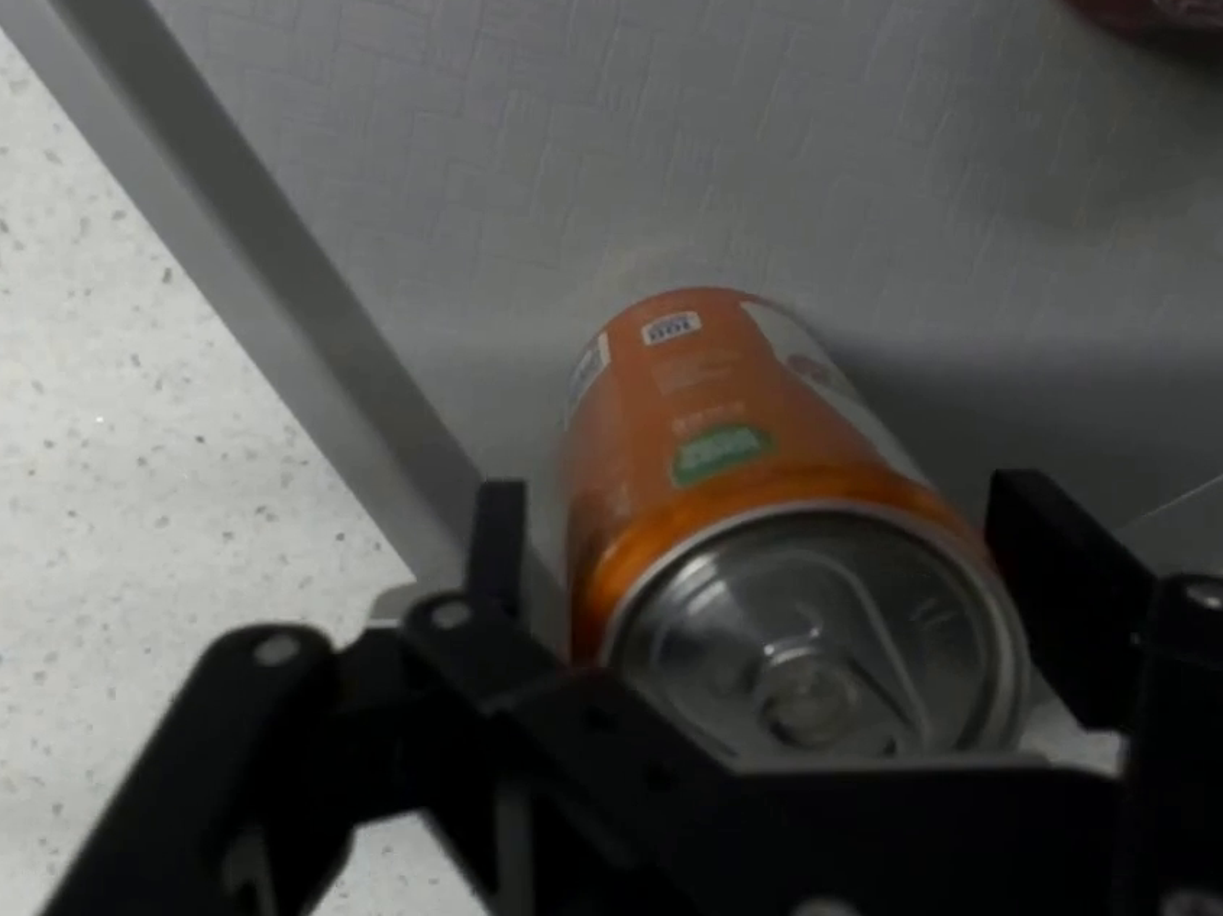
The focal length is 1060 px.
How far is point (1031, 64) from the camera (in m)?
0.203
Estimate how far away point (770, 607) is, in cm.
13.1
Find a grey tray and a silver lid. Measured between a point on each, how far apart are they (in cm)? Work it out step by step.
Grey tray: at (462, 117), depth ~ 20.4 cm
Silver lid: at (817, 638), depth ~ 13.0 cm
Offset in the image plane ~ 9.9 cm
Depth offset = 20.4 - 13.0 = 7.4 cm
Straight-line distance = sqrt(offset in the image plane**2 + depth offset**2) = sqrt(9.9**2 + 7.4**2) = 12.4 cm
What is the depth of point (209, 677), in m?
0.106
